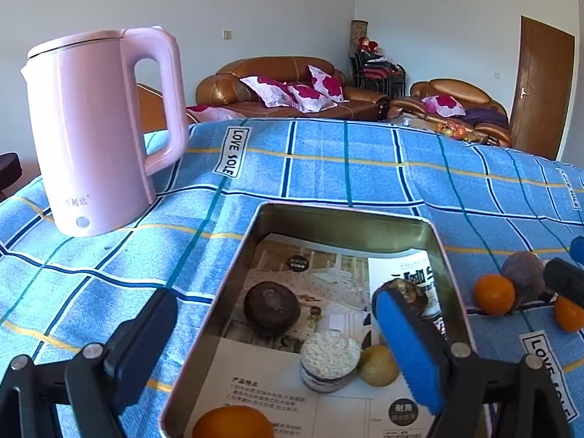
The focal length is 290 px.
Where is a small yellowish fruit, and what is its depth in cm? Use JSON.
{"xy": [378, 365], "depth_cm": 13.9}
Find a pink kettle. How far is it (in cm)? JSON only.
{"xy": [96, 137], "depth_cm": 24.3}
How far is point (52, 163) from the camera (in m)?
0.234
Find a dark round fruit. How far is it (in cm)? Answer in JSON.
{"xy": [271, 309], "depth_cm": 17.4}
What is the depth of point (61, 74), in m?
0.194
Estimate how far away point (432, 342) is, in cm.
7.4
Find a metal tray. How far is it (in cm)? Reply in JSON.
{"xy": [345, 212], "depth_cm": 23.8}
